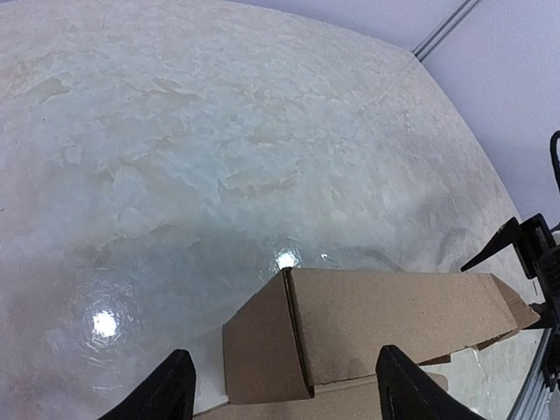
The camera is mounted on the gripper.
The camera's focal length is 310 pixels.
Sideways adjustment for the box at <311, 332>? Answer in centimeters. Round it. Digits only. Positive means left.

-1

